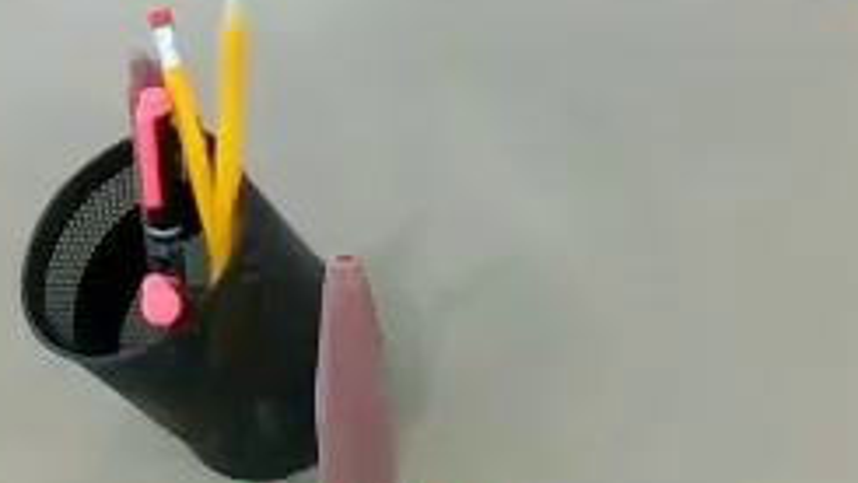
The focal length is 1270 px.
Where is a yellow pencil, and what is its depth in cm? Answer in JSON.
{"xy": [229, 197], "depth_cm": 37.6}
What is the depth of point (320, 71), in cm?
53.2
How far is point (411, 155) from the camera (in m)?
0.485
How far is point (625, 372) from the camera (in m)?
0.400
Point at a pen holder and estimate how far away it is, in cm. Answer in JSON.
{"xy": [222, 376], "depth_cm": 38.6}
